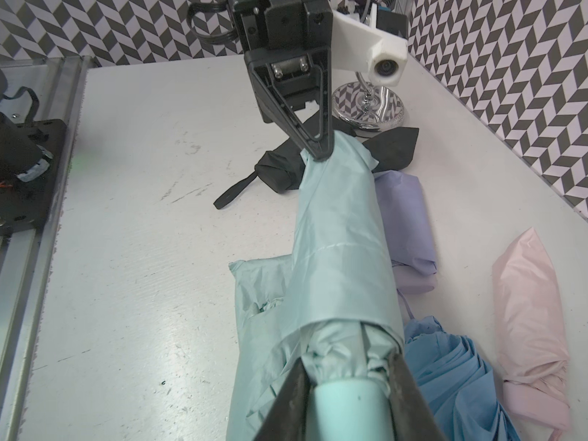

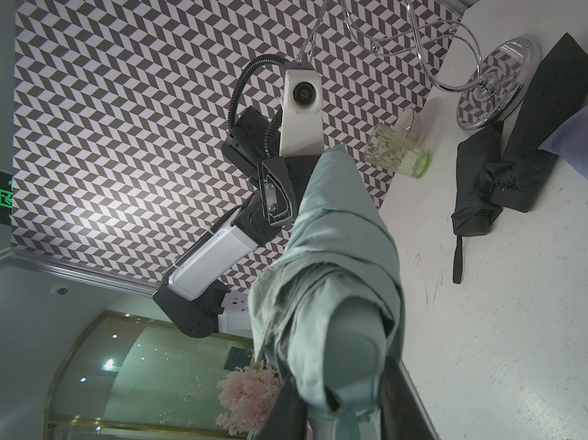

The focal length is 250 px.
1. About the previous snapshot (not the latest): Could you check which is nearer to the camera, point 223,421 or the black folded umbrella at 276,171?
point 223,421
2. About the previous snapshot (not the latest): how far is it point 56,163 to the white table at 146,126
roughly 13.0 centimeters
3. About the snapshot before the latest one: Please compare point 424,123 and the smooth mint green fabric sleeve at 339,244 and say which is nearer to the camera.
the smooth mint green fabric sleeve at 339,244
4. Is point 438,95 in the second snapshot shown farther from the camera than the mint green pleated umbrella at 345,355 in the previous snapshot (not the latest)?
yep
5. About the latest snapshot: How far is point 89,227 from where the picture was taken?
roughly 76.9 centimeters
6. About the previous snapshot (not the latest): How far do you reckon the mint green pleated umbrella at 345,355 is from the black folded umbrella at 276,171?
roughly 31.1 centimeters
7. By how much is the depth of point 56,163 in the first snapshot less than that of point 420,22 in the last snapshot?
20.6 centimeters
